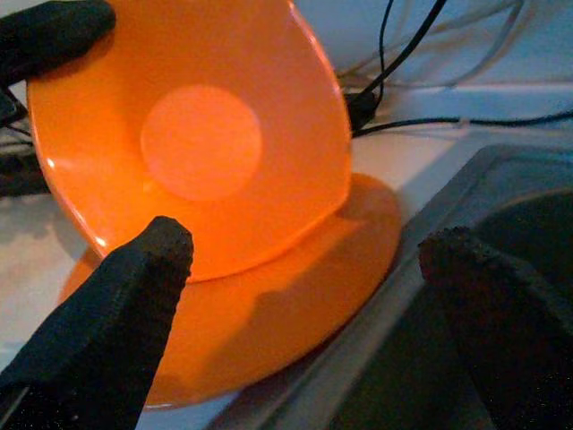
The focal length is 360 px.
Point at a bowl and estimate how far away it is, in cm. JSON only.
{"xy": [192, 134], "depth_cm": 25.6}
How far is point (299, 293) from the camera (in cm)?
19.1
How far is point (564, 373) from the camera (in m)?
0.06
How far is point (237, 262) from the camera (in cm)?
22.0
